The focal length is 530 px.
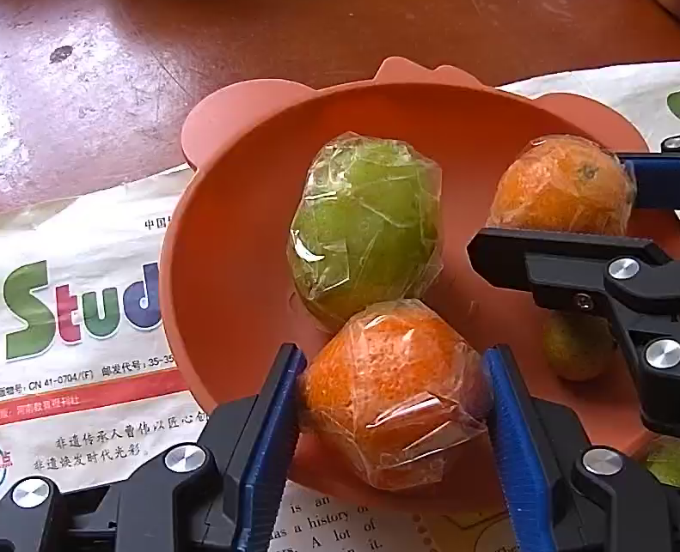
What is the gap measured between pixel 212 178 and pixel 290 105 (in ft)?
0.117

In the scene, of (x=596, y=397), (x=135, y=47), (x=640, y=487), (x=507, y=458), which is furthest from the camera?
(x=135, y=47)

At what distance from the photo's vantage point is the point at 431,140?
0.174 m

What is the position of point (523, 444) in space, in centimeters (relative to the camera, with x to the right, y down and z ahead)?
(3.0, 2.9, 8.3)

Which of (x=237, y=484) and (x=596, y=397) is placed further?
(x=596, y=397)

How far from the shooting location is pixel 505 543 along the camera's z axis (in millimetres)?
126

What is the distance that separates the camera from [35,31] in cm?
22.2

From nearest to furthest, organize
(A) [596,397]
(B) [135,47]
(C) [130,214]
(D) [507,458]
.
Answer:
1. (D) [507,458]
2. (A) [596,397]
3. (C) [130,214]
4. (B) [135,47]

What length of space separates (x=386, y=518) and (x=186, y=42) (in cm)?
20.6

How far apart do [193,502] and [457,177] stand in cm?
13.7

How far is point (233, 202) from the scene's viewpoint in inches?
5.89

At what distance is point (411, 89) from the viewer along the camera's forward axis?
16.9 cm

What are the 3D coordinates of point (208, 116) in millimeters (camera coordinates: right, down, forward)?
(-42, -49, 158)

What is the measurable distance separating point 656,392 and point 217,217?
0.117 m

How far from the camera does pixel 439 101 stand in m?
0.171

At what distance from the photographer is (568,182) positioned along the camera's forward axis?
0.127 meters

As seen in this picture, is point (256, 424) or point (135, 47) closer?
point (256, 424)

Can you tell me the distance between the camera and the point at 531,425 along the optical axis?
0.086m

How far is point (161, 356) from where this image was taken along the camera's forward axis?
14.4 cm

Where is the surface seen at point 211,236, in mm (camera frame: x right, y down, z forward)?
(-36, -11, 143)

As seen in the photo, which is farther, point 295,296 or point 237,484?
point 295,296

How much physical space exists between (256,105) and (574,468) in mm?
136

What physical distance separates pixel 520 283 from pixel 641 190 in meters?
0.051
